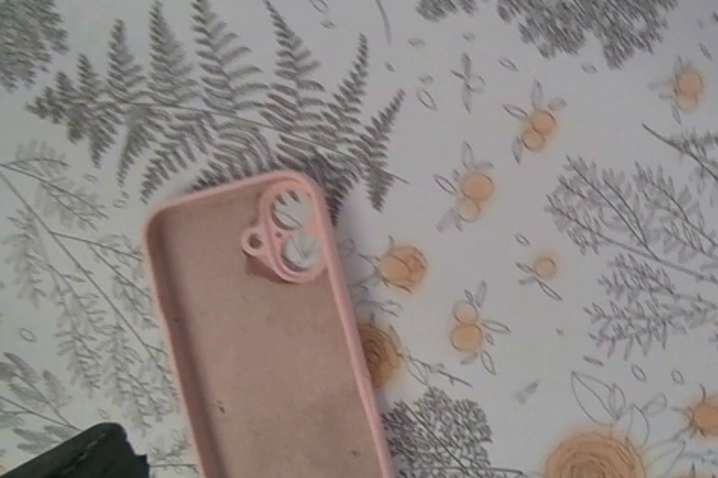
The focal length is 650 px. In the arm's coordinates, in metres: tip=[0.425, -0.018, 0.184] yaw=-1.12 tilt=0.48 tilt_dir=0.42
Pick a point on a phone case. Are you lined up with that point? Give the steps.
Phone case: pixel (240, 246)
Spot straight below the gripper: (457, 323)
Error right in the image ≈ -0.088 m
Error up in the image ≈ 0.032 m
Image right, in the arm's axes = (cos(yaw), sin(yaw)) = (cos(-1.12), sin(-1.12)) = (0.436, -0.900)
Image up, in the arm's axes = (-sin(yaw), cos(yaw)) = (0.900, 0.436)
Move = error right × image right + error up × image up = -0.088 × (0.436, -0.900) + 0.032 × (0.900, 0.436) = (-0.010, 0.093) m
Target = tip + move = (0.425, -0.018) + (-0.010, 0.093) = (0.415, 0.075) m
Length of the move = √((-0.010)² + 0.093²) = 0.094 m
Lined up (within 0.02 m)? 0.094 ≥ 0.02, so no
